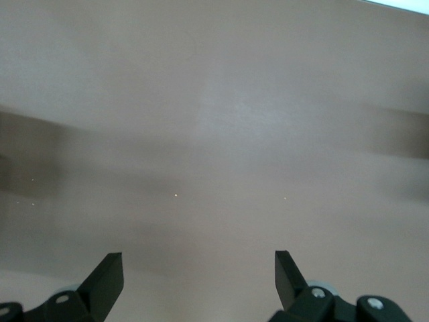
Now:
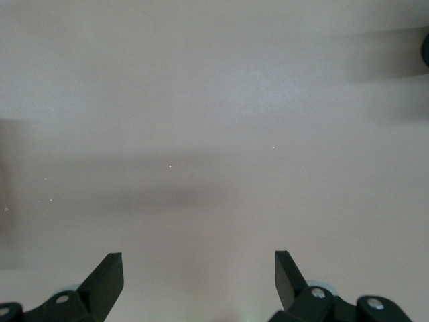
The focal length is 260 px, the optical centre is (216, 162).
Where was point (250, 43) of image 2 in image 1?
[285, 91]
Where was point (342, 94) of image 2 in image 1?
[360, 160]
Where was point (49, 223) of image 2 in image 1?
[23, 227]
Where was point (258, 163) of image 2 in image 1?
[265, 209]
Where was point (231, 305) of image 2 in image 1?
out of view
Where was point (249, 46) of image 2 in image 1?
[284, 93]
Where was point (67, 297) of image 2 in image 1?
on the gripper
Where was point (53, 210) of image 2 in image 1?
[32, 214]
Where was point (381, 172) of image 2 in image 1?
[378, 241]
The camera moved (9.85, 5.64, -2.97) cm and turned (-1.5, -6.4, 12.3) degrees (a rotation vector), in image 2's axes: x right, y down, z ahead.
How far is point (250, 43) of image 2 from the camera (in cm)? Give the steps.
In image 1: (285, 91)
Lens distortion: small
Without the rotation = (285, 91) rotated by (1.5, 6.4, -12.3) degrees = (299, 64)
Disparity in x = 299 - 250 = 49 px
Pixels from centre = 299 - 216 = 83 px
Depth = (focal length · move right - pixels from centre · move ahead) / disparity = (260 · 9.85 - 83 · (-2.97)) / 49 = (2561 - (-246.51)) / 49 = 2807.51 / 49 = 57.3 cm
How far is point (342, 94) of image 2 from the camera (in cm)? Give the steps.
In image 1: (360, 160)
Lens distortion: small
Without the rotation = (360, 160) rotated by (1.5, 6.4, -12.3) degrees = (396, 117)
Disparity in x = 396 - 342 = 54 px
Pixels from centre = 396 - 216 = 180 px
Depth = (focal length · move right - pixels from centre · move ahead) / disparity = (260 · 9.85 - 180 · (-2.97)) / 54 = (2561 - (-534.6)) / 54 = 3095.6 / 54 = 57.3 cm
